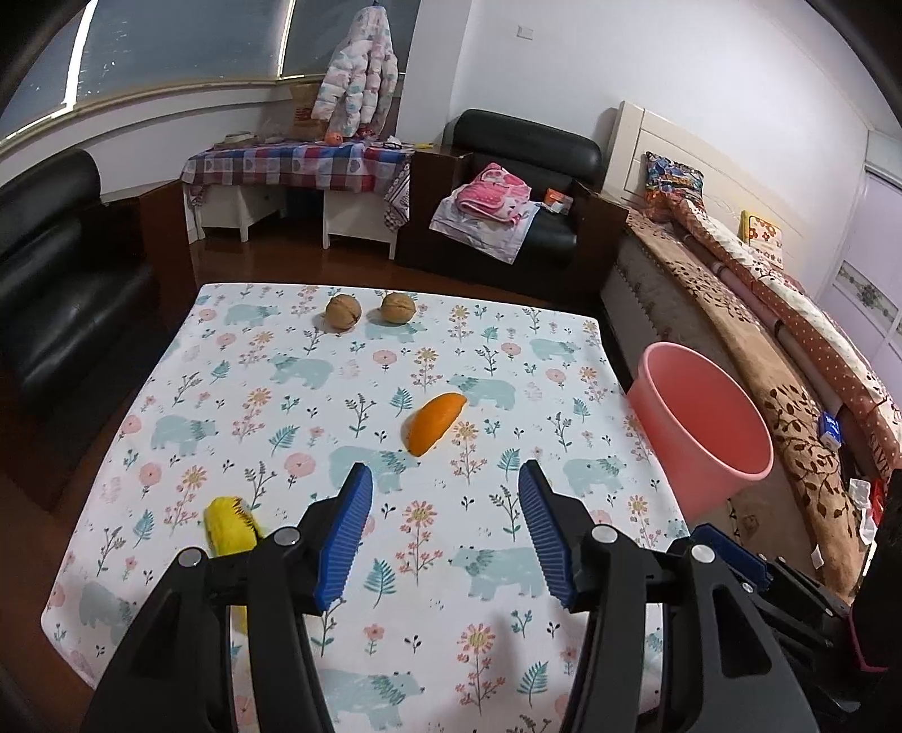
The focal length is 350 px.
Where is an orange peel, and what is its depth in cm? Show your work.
Position in the image: (434, 423)
Opposite edges: (409, 449), (455, 392)
Span in the image = sqrt((455 - 409)^2 + (449 - 392)^2) = 73 px
Physical span: about 5.9 cm
Depth = focal length * physical span / span in the image = 350 * 5.9 / 73 = 28.3 cm
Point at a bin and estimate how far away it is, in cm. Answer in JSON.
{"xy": [705, 429], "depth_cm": 41.1}
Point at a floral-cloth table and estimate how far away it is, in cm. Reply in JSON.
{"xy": [508, 339], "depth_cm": 39.0}
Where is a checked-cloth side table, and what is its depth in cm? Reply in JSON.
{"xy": [293, 169], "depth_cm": 124.9}
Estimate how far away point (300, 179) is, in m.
1.283
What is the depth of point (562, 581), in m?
0.070
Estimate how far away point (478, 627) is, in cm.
17.2
